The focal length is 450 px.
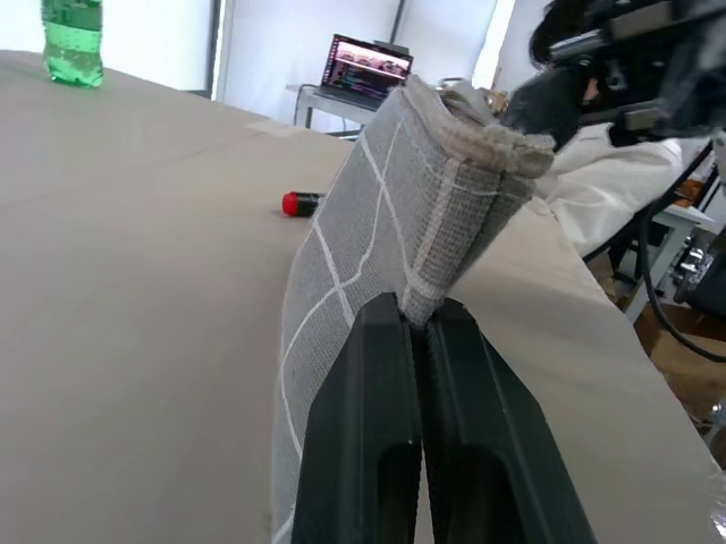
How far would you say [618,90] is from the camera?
179 mm

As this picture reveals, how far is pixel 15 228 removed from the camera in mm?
234

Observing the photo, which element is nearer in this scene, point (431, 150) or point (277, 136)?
point (431, 150)

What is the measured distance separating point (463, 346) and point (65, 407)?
0.14m

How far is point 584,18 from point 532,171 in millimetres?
142

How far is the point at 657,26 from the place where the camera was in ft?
0.52

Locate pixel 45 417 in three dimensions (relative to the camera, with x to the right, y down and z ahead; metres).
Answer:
(-0.102, 0.046, 0.140)

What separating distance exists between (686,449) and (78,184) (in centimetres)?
39.3

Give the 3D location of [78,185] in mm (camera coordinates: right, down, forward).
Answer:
(-197, -61, 303)

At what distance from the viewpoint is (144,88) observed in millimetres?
673

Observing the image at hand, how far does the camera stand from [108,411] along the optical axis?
147 mm

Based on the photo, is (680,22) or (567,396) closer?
(680,22)

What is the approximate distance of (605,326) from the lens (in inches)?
12.50

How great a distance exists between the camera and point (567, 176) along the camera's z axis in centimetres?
82.1

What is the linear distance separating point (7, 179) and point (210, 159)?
176 millimetres

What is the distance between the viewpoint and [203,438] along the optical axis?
14.7 cm

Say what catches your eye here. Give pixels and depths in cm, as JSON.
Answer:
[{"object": "green bottle", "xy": [72, 43], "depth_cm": 53.4}, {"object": "red marker", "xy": [301, 203], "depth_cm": 34.6}]

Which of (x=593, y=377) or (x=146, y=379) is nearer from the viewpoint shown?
(x=146, y=379)
